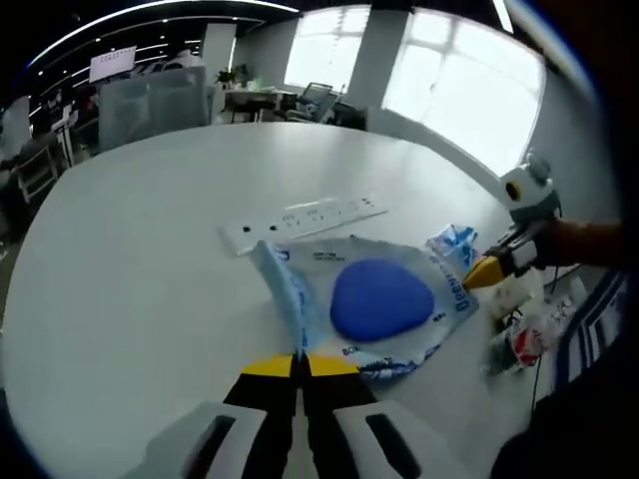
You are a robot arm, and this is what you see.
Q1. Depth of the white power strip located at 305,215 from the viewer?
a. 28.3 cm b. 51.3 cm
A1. a

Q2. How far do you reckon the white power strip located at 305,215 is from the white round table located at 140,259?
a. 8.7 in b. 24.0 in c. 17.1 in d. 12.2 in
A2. a

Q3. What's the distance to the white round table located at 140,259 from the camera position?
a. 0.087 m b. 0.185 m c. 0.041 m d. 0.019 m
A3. b

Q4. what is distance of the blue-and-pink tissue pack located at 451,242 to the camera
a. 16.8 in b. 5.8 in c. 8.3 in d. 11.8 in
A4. d

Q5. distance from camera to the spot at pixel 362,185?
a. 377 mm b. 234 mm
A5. a

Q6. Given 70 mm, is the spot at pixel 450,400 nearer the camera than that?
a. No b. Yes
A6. a

